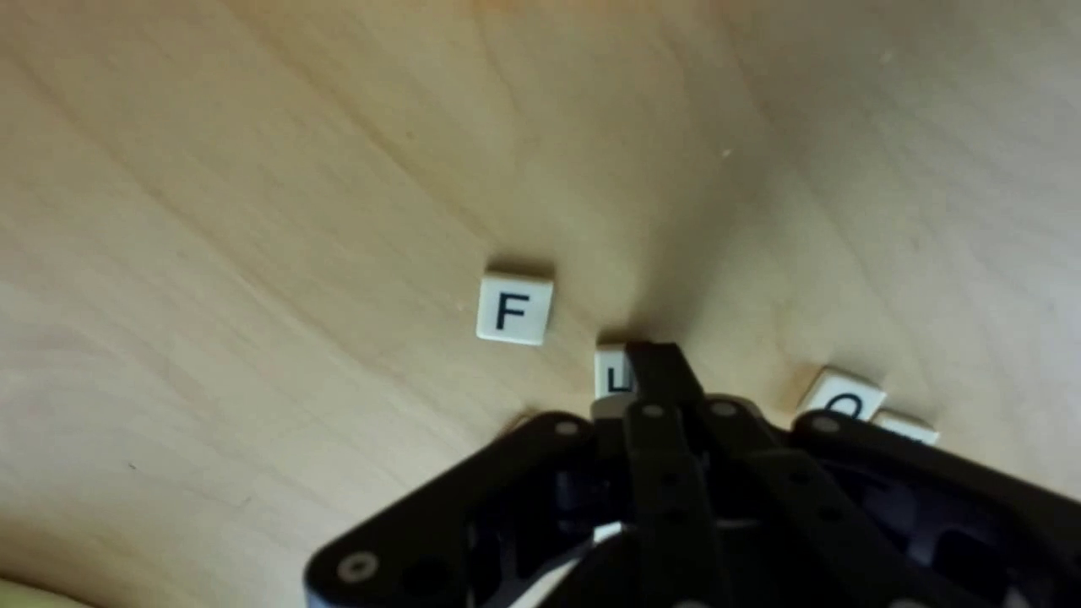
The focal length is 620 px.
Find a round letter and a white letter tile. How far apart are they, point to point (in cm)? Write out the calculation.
Round letter: at (843, 397), depth ≈ 17.7 cm
White letter tile: at (614, 371), depth ≈ 17.4 cm
Gap across the image ≈ 6.6 cm
Depth gap = 17.7 - 17.4 = 0.3 cm
Distance = √(gap across the image² + depth gap²) = √(6.6² + 0.3²) = 6.6 cm
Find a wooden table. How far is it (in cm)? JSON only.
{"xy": [252, 168], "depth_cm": 15.4}
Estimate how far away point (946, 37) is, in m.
0.138
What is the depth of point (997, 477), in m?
0.104
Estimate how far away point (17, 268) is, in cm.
16.8
